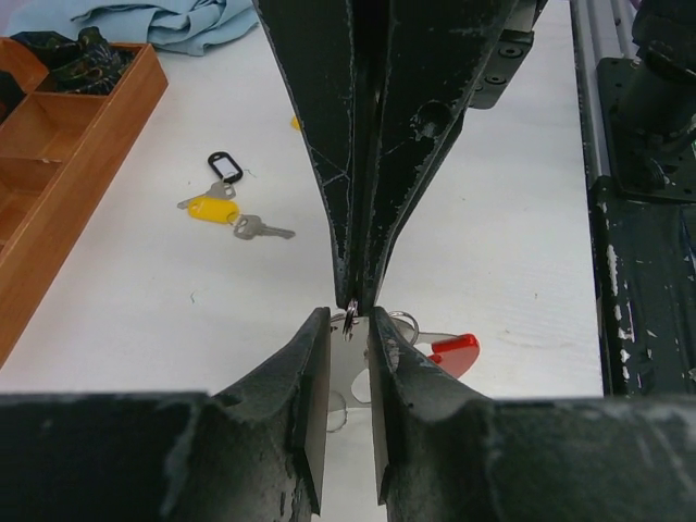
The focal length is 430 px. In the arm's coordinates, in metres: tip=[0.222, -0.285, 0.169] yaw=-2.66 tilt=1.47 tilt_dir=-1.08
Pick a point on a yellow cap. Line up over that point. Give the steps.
Yellow cap: pixel (210, 209)
Where the gripper would land: (347, 314)
Gap right in the picture ≈ -0.137 m
Gap up in the picture ≈ 0.180 m
Picture right, in the arm's axes = (cos(yaw), sin(yaw)) = (cos(-2.66), sin(-2.66)) = (-0.886, -0.463)
Picture up, in the arm's axes = (-sin(yaw), cos(yaw)) = (0.463, -0.886)
Move = gap right · picture right + gap up · picture up = -0.137 · (-0.886, -0.463) + 0.180 · (0.463, -0.886) = (0.205, -0.096) m
Target = tip + move = (0.222, -0.285) + (0.205, -0.096) = (0.427, -0.381) m
Length of the move = √(0.205² + (-0.096)²) = 0.226 m
Already lined up (within 0.02 m)? 0.226 ≥ 0.02, so no
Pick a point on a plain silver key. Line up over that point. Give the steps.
Plain silver key: pixel (263, 228)
Where the gripper would land: (347, 314)
Gap right in the picture ≈ -0.088 m
Gap up in the picture ≈ 0.159 m
Picture right, in the arm's axes = (cos(yaw), sin(yaw)) = (cos(-2.66), sin(-2.66)) = (-0.886, -0.463)
Picture up, in the arm's axes = (-sin(yaw), cos(yaw)) = (0.463, -0.886)
Move = gap right · picture right + gap up · picture up = -0.088 · (-0.886, -0.463) + 0.159 · (0.463, -0.886) = (0.152, -0.100) m
Target = tip + move = (0.222, -0.285) + (0.152, -0.100) = (0.374, -0.385) m
Length of the move = √(0.152² + (-0.100)²) = 0.182 m
Already lined up (within 0.02 m)? 0.182 ≥ 0.02, so no
